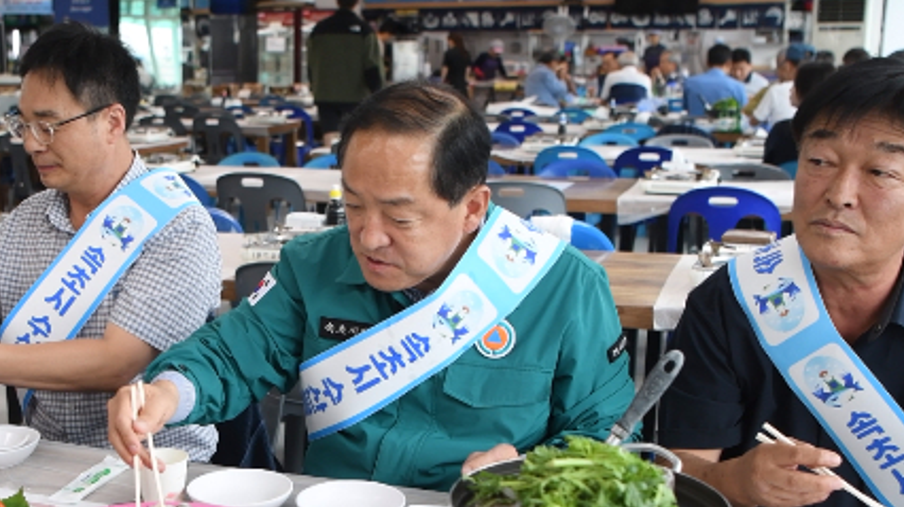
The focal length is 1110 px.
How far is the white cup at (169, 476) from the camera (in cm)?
197.9
